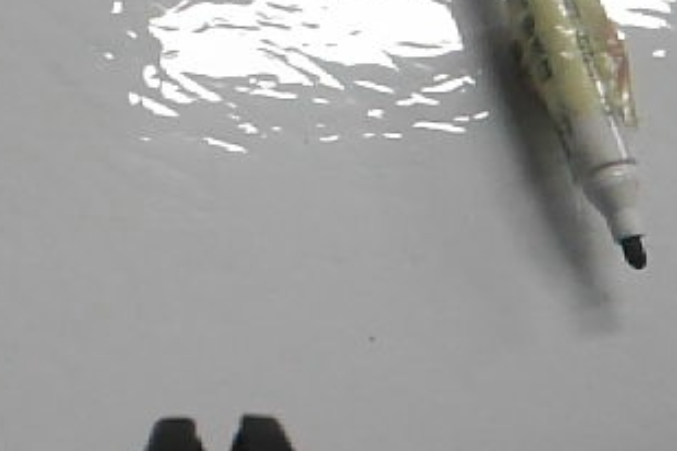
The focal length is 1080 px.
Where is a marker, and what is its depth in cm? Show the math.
Location: (572, 58)
Edge pixels: (520, 64), (610, 19)
Size in pixels = sqrt((610 - 520)**2 + (64 - 19)**2) = 101 px
True size ~ 2.5 cm
Depth = focal length * true size / size in pixels = 1080 * 2.5 / 101 = 26.7 cm
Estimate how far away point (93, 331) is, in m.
0.256
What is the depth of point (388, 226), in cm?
27.0
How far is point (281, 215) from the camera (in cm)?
26.9
